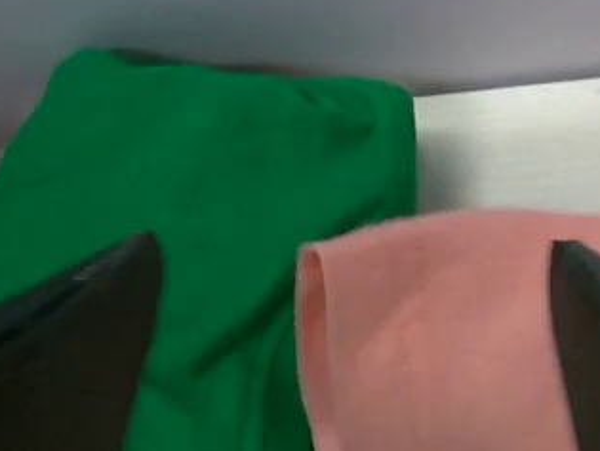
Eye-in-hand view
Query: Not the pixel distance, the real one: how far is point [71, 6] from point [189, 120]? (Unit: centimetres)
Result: 7.3 centimetres.
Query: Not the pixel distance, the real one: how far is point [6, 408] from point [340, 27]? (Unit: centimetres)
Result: 20.7 centimetres.
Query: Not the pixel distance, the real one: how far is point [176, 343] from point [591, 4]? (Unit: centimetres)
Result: 18.0 centimetres.
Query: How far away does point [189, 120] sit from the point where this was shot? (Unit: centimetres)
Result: 25.2 centimetres.
